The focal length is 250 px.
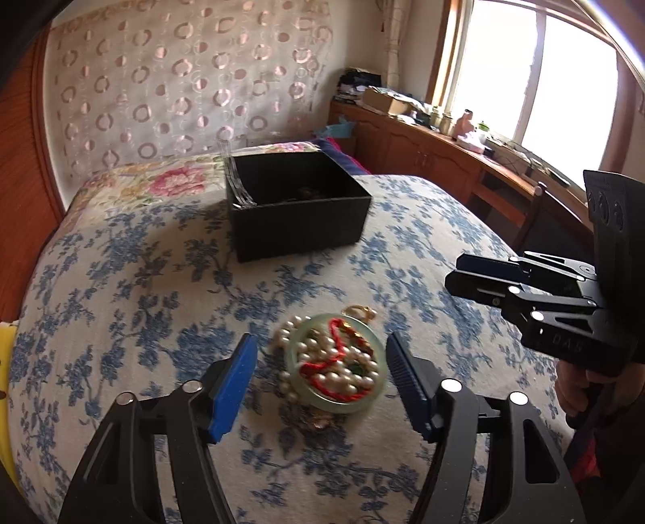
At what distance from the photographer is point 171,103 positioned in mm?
1253

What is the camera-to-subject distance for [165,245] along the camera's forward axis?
0.724 feet

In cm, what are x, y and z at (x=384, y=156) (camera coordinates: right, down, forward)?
(44.2, -83.6, 158.5)

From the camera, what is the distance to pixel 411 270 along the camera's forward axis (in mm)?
242

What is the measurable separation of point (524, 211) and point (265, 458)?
134.0 centimetres

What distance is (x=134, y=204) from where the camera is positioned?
29.61 inches

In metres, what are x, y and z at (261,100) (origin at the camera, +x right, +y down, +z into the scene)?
(-0.488, -1.393, 1.597)

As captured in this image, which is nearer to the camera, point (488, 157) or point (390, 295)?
point (390, 295)

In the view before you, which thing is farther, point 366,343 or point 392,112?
point 392,112

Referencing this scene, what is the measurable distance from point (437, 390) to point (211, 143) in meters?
2.149

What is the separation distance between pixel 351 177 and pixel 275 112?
1.963 metres

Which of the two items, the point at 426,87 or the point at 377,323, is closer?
the point at 377,323

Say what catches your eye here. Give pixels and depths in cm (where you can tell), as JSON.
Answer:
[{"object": "pale green ring", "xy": [333, 365]}, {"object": "open black square box", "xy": [300, 210], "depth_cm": 19.9}, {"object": "blue-flowered bedspread", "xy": [121, 282], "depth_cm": 17.8}]

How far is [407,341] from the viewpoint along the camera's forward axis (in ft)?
0.598

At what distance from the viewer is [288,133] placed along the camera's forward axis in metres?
1.886

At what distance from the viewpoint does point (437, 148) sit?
120.0 centimetres

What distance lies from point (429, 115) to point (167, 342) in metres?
1.996

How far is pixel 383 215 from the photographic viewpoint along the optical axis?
30.9cm
